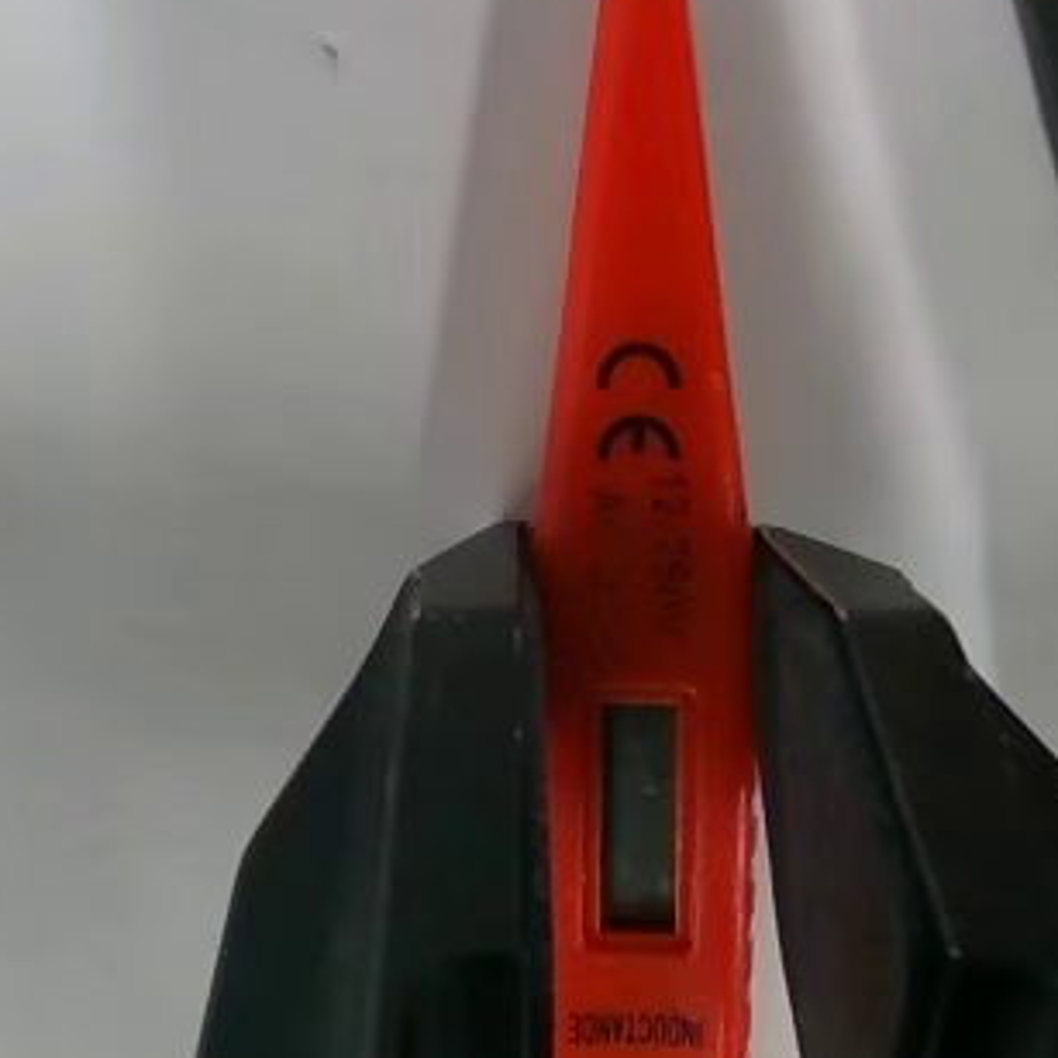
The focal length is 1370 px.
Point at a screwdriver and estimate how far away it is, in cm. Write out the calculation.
Location: (642, 549)
Edge pixels: (541, 485), (738, 482)
Size in pixels = sqrt((738 - 541)^2 + (485 - 482)^2) = 197 px
Real size: about 1.4 cm
Distance from the camera = focal length * real size / size in pixels = 1370 * 1.4 / 197 = 9.7 cm
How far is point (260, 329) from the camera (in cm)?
9.3
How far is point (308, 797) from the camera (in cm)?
7.1
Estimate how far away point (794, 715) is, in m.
0.087
